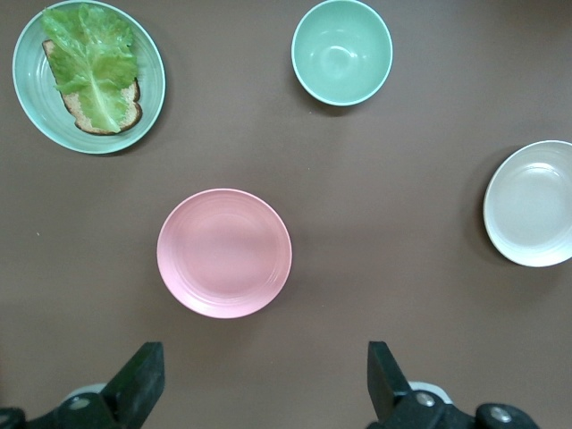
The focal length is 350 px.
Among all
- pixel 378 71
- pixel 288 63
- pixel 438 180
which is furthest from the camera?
pixel 438 180

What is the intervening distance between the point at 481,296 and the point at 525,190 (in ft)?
0.604

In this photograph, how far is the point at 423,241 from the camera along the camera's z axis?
0.552 meters

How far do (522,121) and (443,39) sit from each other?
0.178 m

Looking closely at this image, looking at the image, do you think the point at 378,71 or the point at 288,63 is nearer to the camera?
the point at 378,71

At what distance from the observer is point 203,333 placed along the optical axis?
1.823 feet

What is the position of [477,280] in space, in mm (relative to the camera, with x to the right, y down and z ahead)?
(311, 102, 567)

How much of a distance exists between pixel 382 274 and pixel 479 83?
0.328 metres

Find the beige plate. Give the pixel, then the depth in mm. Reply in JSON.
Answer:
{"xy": [533, 203], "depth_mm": 548}

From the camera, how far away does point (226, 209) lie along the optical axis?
524 mm

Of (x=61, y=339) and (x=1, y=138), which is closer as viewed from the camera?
(x=1, y=138)

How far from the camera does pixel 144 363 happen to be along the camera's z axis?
0.130 meters

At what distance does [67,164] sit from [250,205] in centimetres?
27.5

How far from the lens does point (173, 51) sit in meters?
0.490

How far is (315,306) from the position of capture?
55.8 cm

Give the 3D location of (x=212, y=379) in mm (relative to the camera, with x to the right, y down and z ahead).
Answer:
(-126, 265, 567)

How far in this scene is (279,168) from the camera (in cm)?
52.3

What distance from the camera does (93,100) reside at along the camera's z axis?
45.3 cm

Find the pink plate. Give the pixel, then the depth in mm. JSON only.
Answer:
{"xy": [224, 254], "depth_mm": 537}
